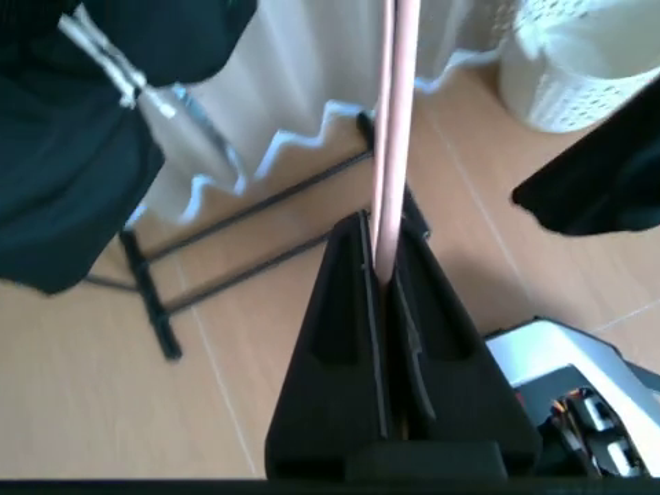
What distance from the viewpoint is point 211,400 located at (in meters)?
1.173

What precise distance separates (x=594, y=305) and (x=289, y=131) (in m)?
0.921

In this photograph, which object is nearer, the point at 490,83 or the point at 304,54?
the point at 304,54

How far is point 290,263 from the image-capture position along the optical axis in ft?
4.023

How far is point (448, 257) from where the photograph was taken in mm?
1178

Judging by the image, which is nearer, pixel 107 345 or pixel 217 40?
pixel 217 40

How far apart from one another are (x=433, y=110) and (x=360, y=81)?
0.888ft

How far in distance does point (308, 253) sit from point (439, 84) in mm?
612

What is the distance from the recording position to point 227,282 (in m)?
1.230

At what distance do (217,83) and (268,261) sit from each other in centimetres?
49.6

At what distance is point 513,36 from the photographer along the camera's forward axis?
1044 mm

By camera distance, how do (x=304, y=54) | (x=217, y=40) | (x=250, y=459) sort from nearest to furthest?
1. (x=217, y=40)
2. (x=304, y=54)
3. (x=250, y=459)

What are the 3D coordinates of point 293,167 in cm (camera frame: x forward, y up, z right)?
(128.6, 23.0, -10.2)

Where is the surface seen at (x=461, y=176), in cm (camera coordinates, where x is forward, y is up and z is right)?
(121.7, 19.3, 35.9)

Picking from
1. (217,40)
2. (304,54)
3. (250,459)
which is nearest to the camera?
(217,40)

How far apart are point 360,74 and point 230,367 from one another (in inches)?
31.93

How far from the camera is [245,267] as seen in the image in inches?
48.83

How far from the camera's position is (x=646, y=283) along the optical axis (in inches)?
43.53

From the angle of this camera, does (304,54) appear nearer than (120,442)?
Yes

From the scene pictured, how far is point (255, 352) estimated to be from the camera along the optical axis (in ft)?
3.893

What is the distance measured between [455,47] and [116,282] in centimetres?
107.8

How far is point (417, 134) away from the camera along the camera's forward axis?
1.260m

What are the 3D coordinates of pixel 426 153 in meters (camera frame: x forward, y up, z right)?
(1.242, 0.262, 0.270)
